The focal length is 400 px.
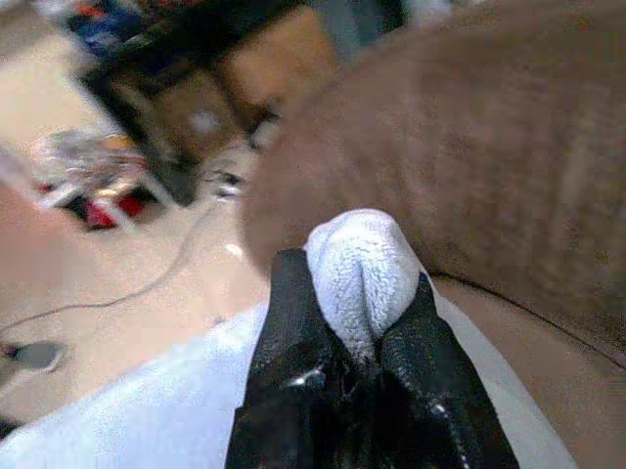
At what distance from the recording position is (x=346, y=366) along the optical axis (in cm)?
6.2

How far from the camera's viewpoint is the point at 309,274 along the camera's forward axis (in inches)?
2.85

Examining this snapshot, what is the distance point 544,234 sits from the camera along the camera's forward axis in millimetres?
448

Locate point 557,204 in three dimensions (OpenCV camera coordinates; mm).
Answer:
(263, -27, 424)

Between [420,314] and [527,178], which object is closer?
[420,314]

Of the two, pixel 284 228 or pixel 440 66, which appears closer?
pixel 440 66

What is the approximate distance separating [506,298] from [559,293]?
10.0 cm

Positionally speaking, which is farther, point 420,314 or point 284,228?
point 284,228

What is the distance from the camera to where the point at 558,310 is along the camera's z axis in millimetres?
483

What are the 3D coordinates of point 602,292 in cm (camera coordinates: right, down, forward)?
(31.2, 6.7, 42.4)

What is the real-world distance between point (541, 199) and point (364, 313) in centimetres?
44.6

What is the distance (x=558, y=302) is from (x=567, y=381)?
0.308 feet

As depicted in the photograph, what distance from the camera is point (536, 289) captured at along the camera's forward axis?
1.615 feet

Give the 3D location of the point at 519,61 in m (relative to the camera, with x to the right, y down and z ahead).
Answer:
(0.223, -0.182, 0.423)

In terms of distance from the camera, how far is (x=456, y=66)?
18.60 inches

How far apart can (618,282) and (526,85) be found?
0.740 ft

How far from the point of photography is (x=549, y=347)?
50.5cm

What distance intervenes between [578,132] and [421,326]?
42.6 centimetres

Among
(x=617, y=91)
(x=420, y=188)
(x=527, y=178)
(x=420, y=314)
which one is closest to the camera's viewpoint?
(x=420, y=314)

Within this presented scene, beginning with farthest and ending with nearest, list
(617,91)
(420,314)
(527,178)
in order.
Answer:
(527,178)
(617,91)
(420,314)

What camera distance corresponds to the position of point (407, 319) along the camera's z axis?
64mm

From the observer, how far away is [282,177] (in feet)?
1.897

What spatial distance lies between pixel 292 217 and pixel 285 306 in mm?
523
